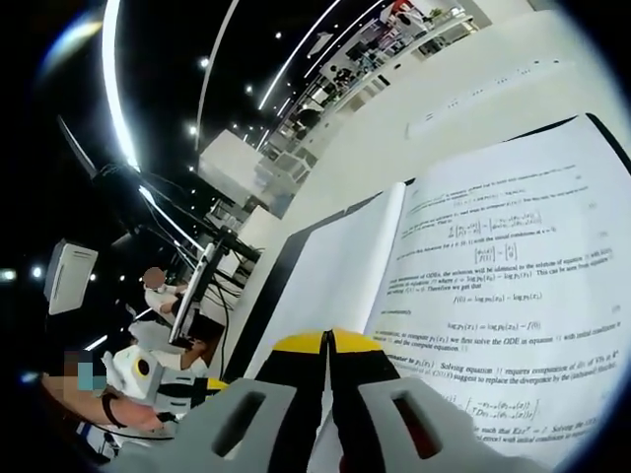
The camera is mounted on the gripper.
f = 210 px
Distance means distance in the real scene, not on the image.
Distance (pixel (457, 173), pixel (449, 197)) = 0.024 m
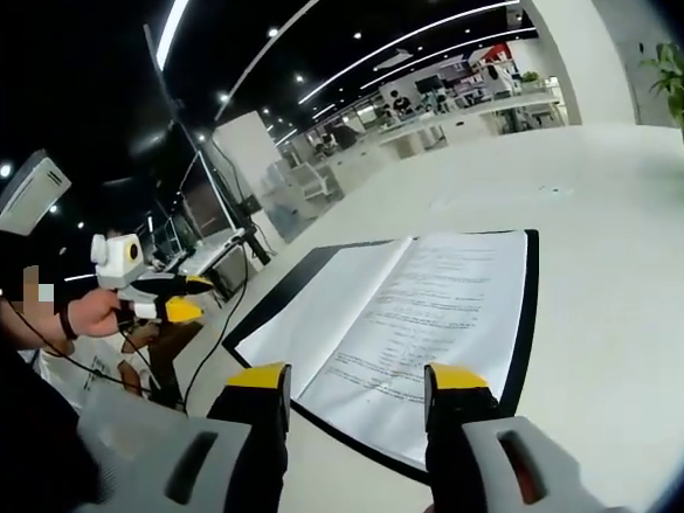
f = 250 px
Distance (pixel (396, 67), pixel (540, 171)) = 5.609 m
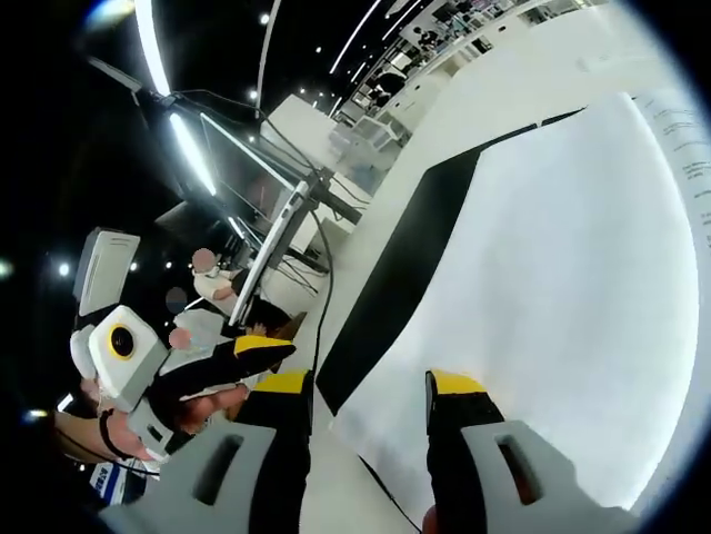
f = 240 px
Distance (pixel (469, 218), pixel (399, 346)) = 0.117 m
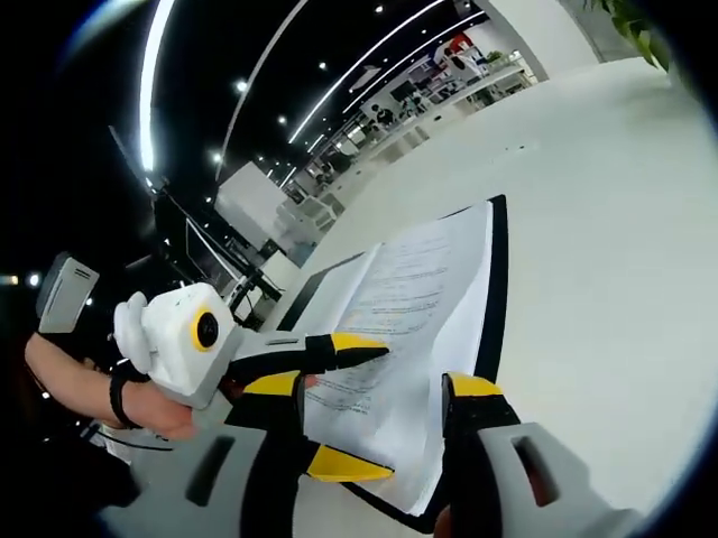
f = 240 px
Distance (pixel (416, 263), pixel (570, 235)) = 0.167 m
